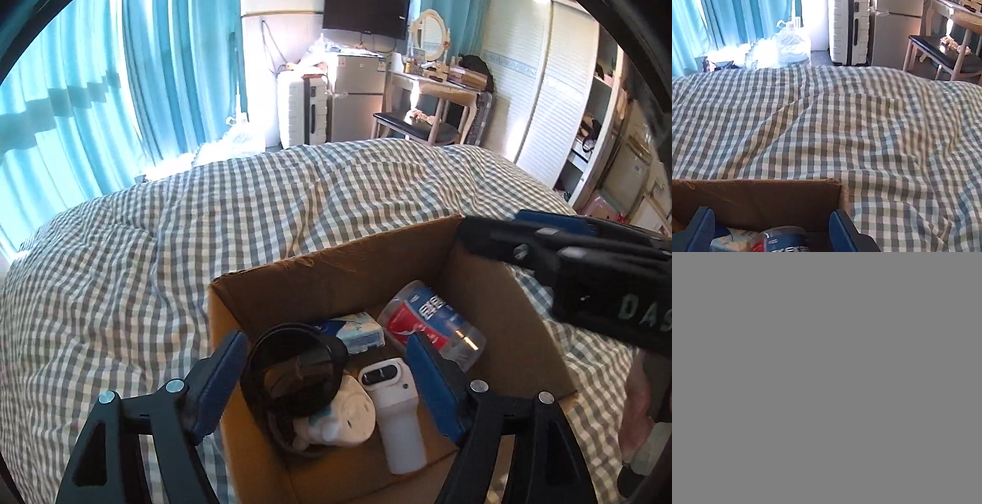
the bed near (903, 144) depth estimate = 0.345 m.
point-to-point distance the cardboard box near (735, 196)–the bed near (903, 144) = 0.257 m.
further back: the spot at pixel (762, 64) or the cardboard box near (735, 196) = The spot at pixel (762, 64).
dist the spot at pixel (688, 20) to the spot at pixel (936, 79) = 2.136 m.
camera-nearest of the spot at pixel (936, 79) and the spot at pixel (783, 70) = The spot at pixel (783, 70).
